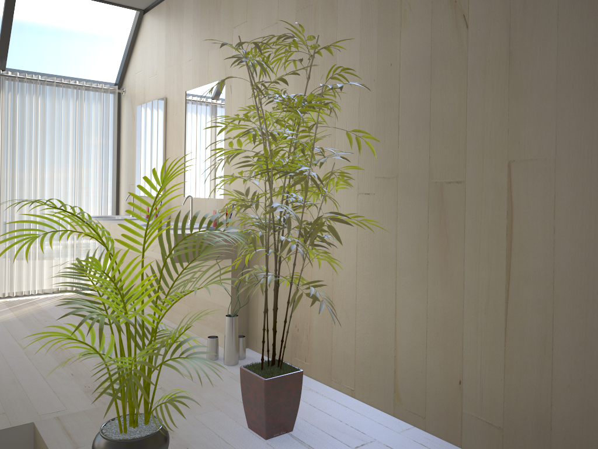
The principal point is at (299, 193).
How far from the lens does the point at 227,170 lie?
3.66 meters

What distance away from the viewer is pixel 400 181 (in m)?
2.39

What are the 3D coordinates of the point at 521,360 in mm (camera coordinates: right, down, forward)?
(826, 619, 1918)

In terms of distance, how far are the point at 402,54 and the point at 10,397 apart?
2.53m

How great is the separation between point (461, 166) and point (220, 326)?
203cm

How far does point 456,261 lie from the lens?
2149 millimetres

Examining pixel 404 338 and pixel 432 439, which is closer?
pixel 432 439

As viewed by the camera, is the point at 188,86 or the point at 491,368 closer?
the point at 491,368

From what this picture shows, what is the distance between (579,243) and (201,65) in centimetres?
304

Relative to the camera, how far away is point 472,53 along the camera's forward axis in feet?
6.89

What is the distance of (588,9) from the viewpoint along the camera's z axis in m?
1.75

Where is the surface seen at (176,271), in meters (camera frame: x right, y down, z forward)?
(-0.46, 0.29, 1.95)

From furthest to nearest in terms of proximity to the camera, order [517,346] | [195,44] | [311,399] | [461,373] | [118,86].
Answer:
[118,86] > [195,44] > [311,399] > [461,373] > [517,346]

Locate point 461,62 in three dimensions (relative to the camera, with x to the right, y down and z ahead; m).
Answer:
(0.67, -0.54, 2.14)

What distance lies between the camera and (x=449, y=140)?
2.18 metres

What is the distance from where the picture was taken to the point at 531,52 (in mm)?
1903

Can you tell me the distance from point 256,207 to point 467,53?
111cm

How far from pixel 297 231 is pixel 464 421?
3.47ft

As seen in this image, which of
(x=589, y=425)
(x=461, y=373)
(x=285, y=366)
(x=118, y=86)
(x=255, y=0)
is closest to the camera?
(x=589, y=425)

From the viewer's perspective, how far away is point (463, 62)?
213cm

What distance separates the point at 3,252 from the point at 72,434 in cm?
90

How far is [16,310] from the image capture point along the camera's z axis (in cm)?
438

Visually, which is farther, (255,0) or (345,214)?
(255,0)
